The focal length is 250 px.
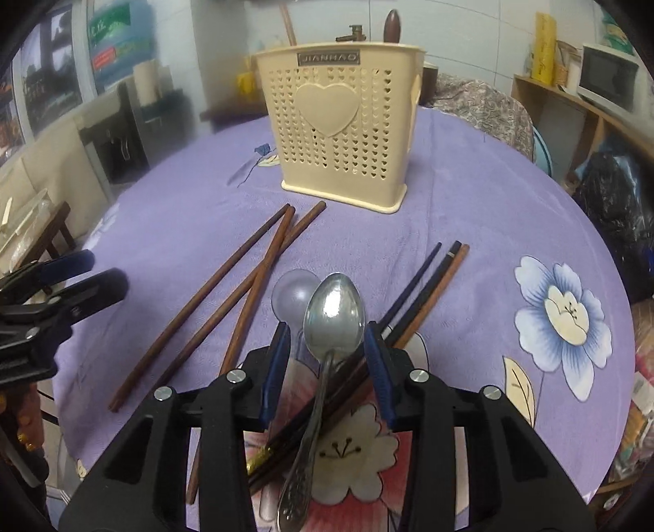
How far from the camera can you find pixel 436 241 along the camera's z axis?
0.204 metres

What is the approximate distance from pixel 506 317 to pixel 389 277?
9.8cm

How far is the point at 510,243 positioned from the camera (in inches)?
7.80

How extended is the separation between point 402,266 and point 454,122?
418 millimetres

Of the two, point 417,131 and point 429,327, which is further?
point 417,131

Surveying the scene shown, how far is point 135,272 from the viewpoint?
0.198 metres

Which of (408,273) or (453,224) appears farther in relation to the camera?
(453,224)

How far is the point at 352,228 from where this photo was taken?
220mm

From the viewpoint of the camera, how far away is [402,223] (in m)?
0.221

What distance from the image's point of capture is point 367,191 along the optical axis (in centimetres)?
22.6

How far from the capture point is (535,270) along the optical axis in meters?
0.175

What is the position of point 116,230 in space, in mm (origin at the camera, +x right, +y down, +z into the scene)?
(-286, -46, 250)

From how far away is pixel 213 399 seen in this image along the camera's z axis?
2.52 inches

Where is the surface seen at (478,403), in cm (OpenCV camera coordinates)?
(5.0, 4.6, 6.3)

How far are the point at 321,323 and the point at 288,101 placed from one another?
18.5cm

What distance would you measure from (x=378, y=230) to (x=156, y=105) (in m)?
0.895

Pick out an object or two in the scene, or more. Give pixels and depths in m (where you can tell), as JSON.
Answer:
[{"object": "cream perforated utensil holder", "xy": [343, 123], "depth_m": 0.182}, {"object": "metal spoon", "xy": [333, 323], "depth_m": 0.128}, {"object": "clear plastic spoon", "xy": [294, 293]}]

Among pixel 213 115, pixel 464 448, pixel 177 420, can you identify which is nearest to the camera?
pixel 177 420
